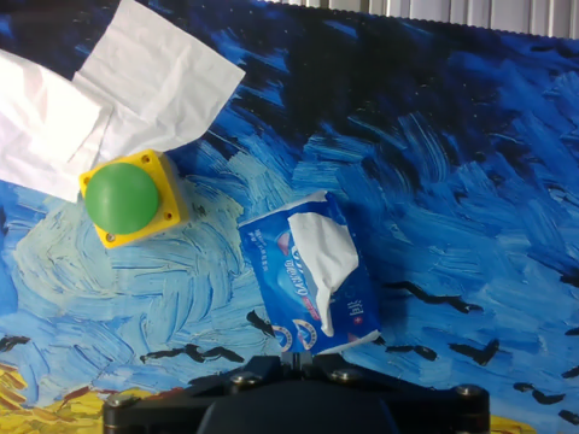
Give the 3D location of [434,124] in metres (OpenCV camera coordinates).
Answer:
(0.142, -0.090, 0.527)

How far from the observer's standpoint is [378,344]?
52.8 cm

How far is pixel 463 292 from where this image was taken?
524 mm

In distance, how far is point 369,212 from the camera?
0.529 meters

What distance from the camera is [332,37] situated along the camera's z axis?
1.752ft

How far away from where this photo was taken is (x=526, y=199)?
523 mm

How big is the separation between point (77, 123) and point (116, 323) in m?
0.199

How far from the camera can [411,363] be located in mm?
526

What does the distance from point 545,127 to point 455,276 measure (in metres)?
0.170

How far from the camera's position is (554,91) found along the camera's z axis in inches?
20.59

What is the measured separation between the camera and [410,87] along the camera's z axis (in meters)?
0.529

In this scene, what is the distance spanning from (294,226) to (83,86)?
0.256 meters

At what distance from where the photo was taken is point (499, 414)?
1.714 feet

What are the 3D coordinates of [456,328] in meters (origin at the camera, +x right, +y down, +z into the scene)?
(0.162, 0.108, 0.524)

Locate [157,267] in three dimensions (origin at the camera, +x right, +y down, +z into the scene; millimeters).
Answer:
(-129, 49, 539)

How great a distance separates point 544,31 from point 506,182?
15.2 cm

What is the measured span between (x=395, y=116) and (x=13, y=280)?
40.6cm

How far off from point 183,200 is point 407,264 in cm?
22.2
